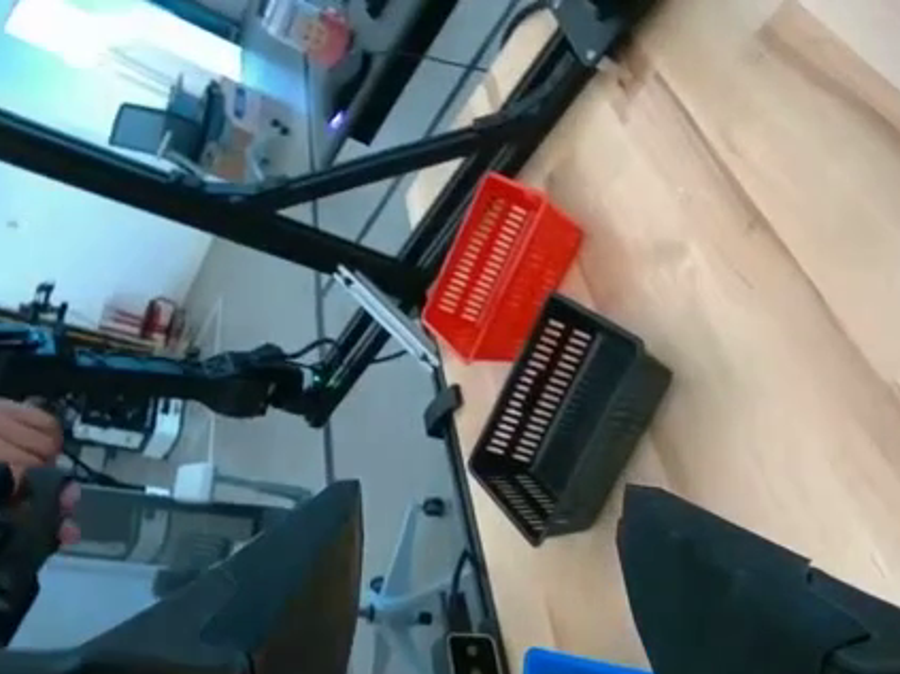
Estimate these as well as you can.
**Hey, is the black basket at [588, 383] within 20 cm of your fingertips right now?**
nope

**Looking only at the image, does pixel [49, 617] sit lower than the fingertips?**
yep

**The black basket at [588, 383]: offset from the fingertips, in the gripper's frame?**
right: 10.5 cm, then down: 12.6 cm, then forward: 40.4 cm

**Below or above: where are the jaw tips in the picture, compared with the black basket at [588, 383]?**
below

